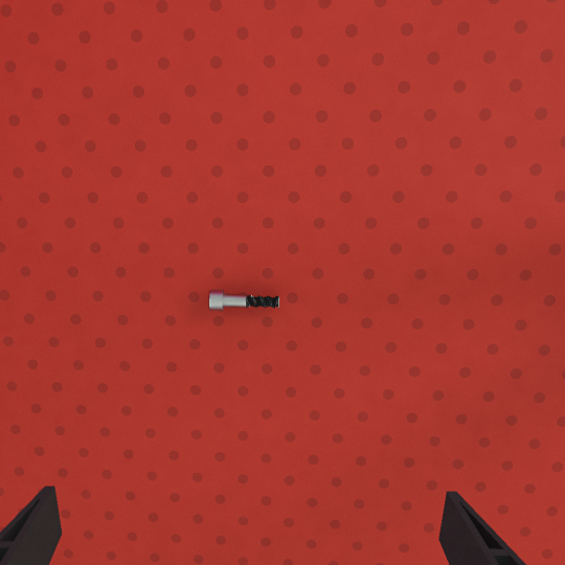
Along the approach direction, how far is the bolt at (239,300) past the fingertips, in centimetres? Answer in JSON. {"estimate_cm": 20.2}
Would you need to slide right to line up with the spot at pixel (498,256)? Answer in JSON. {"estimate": true}
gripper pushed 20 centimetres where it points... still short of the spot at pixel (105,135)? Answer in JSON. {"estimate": true}
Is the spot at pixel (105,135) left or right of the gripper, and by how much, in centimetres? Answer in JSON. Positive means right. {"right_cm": -10.2}
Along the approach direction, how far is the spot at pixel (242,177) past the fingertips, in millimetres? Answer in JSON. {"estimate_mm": 227}
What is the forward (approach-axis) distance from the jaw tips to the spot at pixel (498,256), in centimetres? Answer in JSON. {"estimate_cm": 21.2}
